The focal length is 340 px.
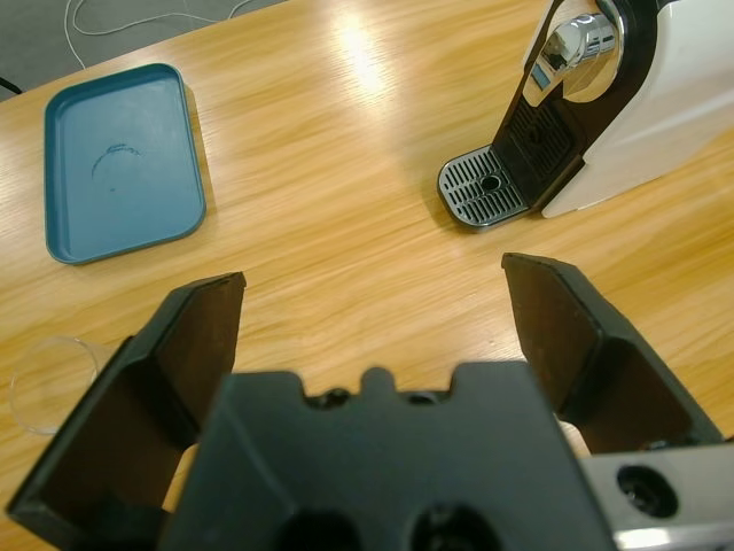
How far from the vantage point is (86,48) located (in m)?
1.405

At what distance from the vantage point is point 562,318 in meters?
0.090

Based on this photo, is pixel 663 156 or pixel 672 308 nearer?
pixel 663 156

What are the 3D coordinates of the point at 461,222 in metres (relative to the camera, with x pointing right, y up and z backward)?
(0.089, 0.077, -0.347)

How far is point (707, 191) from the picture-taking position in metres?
0.383

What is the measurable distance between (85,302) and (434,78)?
0.469 metres

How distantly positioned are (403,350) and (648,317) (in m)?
0.254

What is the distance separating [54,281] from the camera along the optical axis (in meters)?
0.354

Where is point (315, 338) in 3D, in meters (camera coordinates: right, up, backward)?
(-0.059, -0.041, -0.341)

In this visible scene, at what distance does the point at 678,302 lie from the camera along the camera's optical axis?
13.79 inches

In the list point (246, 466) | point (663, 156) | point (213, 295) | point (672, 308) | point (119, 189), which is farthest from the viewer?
point (119, 189)

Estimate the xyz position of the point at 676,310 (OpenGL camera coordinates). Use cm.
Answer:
(31.2, -1.3, -34.8)

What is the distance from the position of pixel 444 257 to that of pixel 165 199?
0.312 m

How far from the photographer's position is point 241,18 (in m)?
0.445

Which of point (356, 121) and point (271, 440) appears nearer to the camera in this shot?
point (271, 440)

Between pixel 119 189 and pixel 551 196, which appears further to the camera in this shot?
pixel 119 189

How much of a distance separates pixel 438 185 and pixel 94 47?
190.0 cm

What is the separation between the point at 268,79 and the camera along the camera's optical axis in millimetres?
420

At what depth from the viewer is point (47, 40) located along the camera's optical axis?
1.421m

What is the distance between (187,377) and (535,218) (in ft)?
1.244

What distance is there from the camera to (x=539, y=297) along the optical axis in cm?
10.2

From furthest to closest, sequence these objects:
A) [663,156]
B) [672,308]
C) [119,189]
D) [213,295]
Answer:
[119,189], [672,308], [663,156], [213,295]

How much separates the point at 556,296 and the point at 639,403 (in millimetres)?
32
